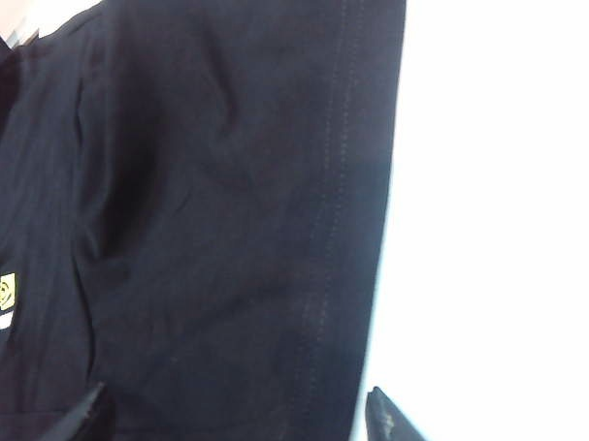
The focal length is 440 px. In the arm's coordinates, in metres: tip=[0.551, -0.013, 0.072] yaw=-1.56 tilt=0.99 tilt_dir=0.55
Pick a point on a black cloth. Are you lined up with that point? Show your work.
Black cloth: at (182, 155)
Spot straight below the gripper: (325, 392)
Offset right in the image ≈ -0.066 m
Offset up in the image ≈ 0.086 m
Image right, in the arm's axes = (cos(yaw), sin(yaw)) = (cos(-1.56), sin(-1.56)) = (0.011, -1.000)
Image up, in the arm's axes = (-sin(yaw), cos(yaw)) = (1.000, 0.011)
Move = offset right × image right + offset up × image up = -0.066 × (0.011, -1.000) + 0.086 × (1.000, 0.011) = (0.085, 0.067) m
Goal = tip + move = (0.551, -0.013) + (0.085, 0.067) = (0.636, 0.054) m
Distance to move = √(0.085² + 0.067²) = 0.108 m
Lined up (within 0.02 m)? 0.108 ≥ 0.02, so no
